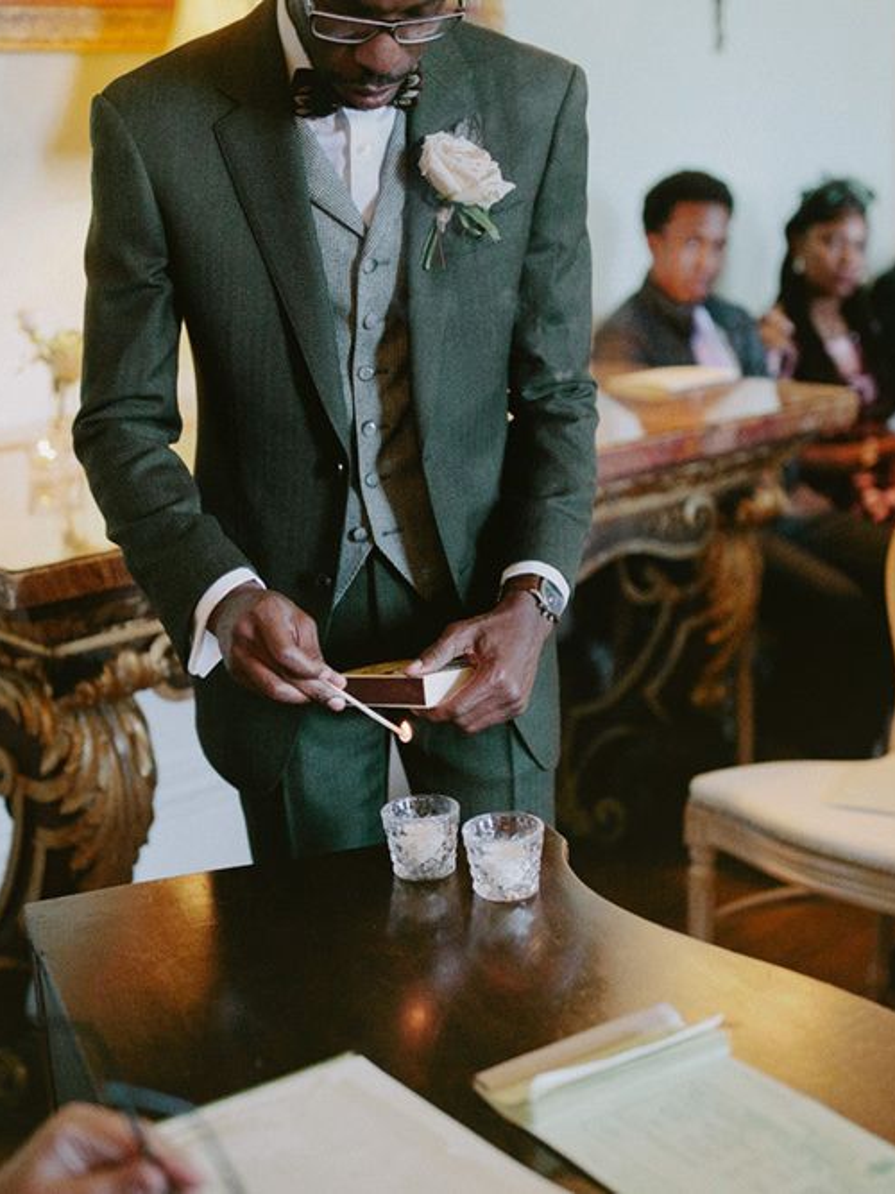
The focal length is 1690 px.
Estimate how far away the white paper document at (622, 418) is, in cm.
340.5
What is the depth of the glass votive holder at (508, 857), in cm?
166.1
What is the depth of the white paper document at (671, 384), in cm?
381.7
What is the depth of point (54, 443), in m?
2.855
